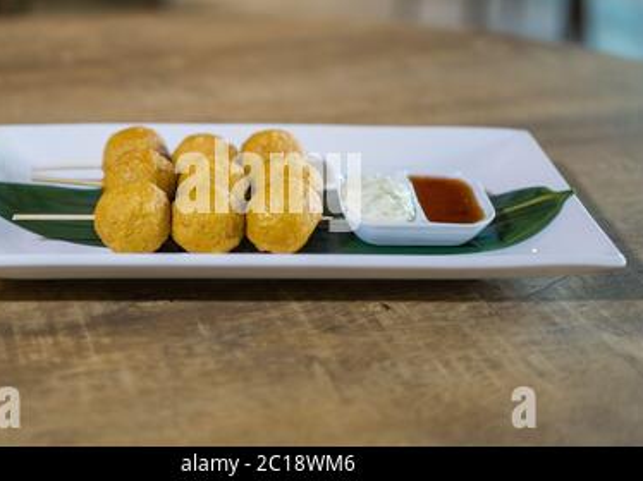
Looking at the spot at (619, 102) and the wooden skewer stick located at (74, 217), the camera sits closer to the wooden skewer stick located at (74, 217).
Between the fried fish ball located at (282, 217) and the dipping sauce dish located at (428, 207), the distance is 4 inches.
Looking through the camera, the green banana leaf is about 26 inches away.
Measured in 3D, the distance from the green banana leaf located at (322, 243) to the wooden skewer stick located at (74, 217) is 5 inches.
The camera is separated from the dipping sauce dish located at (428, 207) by 27 inches.
